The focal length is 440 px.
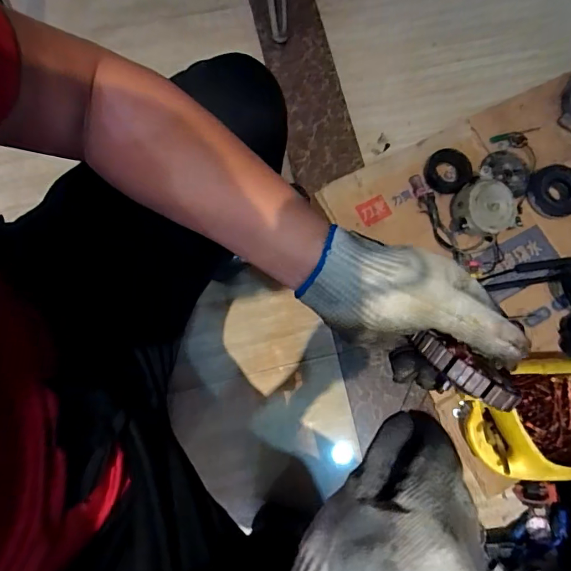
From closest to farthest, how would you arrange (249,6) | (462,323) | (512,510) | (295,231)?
1. (462,323)
2. (295,231)
3. (512,510)
4. (249,6)

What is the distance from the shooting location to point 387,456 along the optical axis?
0.238 metres

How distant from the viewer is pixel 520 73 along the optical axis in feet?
3.139

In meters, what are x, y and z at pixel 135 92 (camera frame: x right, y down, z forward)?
(-0.101, -0.130, 0.290)

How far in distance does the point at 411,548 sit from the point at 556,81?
3.572 ft

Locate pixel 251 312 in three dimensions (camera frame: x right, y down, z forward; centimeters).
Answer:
(-6.2, 4.7, 82.8)

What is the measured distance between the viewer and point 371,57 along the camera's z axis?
0.950 m

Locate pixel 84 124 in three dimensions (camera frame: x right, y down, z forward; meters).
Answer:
(-0.140, -0.112, 0.305)

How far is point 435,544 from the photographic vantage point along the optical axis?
192 mm

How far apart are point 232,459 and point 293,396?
0.471 feet

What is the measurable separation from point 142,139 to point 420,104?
31.94 inches

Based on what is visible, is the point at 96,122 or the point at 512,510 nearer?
the point at 96,122

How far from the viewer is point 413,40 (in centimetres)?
96.9

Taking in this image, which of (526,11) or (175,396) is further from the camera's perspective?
(526,11)

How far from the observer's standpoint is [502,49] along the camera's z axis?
3.195ft

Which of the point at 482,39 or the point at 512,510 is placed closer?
the point at 512,510

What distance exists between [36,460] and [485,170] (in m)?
0.824

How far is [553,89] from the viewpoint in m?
0.921

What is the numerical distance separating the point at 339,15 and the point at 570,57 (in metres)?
0.555

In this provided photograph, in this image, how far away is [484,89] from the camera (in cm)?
95.0

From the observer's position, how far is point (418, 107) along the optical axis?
0.929 meters

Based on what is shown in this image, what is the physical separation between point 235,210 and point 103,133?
102mm

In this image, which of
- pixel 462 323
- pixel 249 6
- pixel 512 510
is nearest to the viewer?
pixel 462 323
